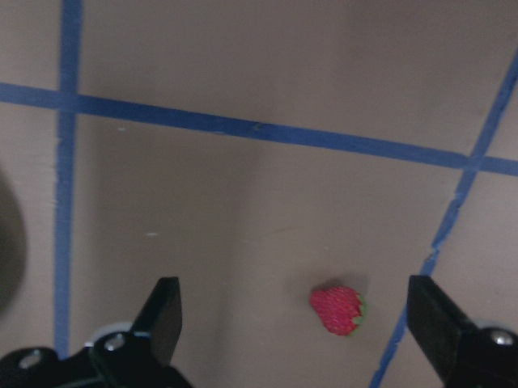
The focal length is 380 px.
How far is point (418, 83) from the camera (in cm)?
21.1
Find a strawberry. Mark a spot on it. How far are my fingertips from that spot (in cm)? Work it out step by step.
Where the fingertips would meet: pixel (292, 284), depth ~ 15.9 cm
Strawberry: pixel (338, 306), depth ~ 26.1 cm
Ahead = object depth - fingertip depth = 26.1 - 15.9 = 10.2 cm
Right of the fingertips ~ 3.9 cm
Down from the fingertips ~ 4.0 cm
Distance = sqrt(ahead**2 + right**2 + down**2) = sqrt(10.2**2 + 3.9**2 + 4.0**2) = 11.6 cm
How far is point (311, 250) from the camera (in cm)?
25.1
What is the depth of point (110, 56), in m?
0.192
